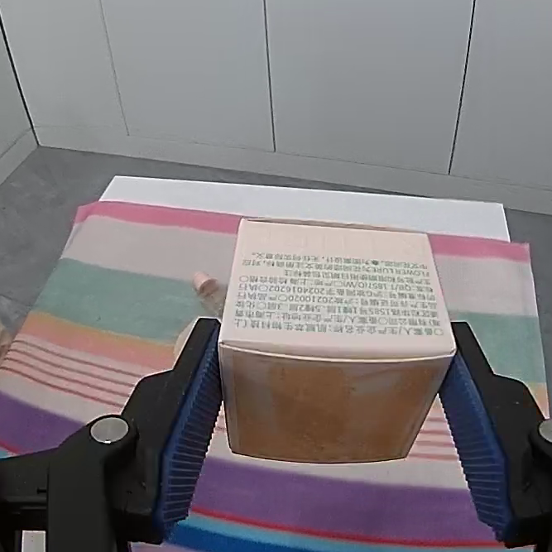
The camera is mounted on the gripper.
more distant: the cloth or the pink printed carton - The cloth
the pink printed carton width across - 4.8 centimeters
